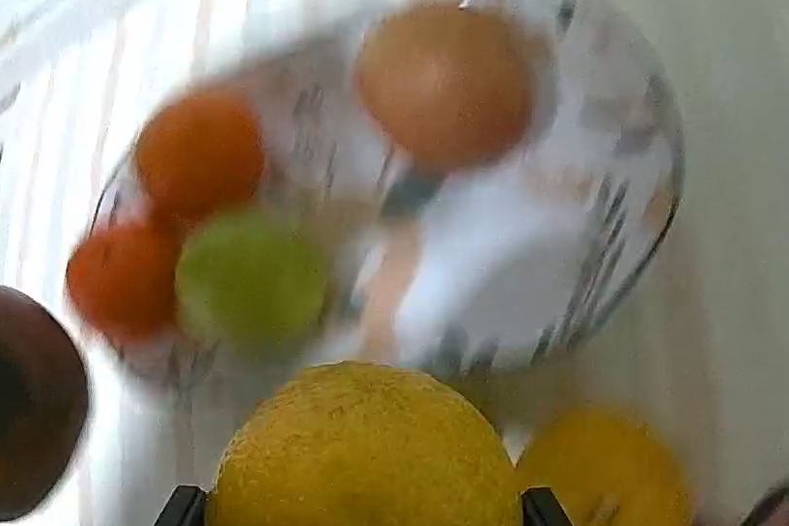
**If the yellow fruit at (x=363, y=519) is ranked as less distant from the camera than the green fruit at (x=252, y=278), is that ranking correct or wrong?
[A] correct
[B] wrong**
A

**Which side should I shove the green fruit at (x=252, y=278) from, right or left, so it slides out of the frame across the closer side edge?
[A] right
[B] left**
A

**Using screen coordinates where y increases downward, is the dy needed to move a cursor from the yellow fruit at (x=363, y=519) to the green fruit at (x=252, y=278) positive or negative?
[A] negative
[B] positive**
A

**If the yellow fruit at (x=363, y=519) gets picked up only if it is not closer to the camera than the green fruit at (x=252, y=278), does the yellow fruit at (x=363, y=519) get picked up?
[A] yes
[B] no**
B

